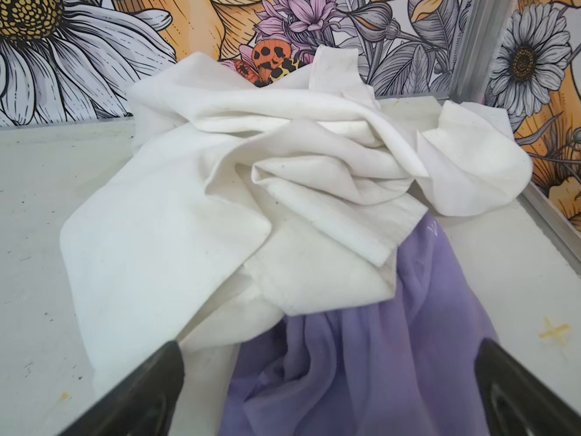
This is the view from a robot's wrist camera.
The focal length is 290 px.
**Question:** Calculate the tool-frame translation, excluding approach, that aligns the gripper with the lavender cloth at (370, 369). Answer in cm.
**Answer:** right by 1.9 centimetres, then down by 3.4 centimetres

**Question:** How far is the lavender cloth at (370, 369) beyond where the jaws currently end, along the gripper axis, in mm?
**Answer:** 19 millimetres

